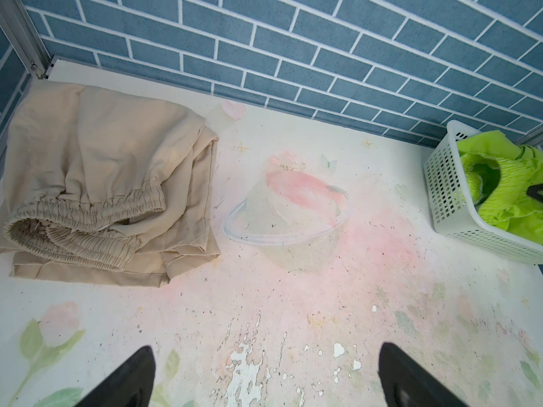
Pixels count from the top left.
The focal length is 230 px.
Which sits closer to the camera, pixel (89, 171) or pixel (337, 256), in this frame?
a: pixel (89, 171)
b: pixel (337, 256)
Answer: a
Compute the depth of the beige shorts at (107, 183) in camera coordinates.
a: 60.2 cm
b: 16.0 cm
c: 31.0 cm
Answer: c
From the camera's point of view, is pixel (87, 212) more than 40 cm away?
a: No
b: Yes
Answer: a
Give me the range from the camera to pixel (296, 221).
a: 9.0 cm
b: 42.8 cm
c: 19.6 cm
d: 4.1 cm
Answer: b
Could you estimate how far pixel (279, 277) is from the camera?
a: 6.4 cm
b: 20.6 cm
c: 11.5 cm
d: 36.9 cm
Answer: d
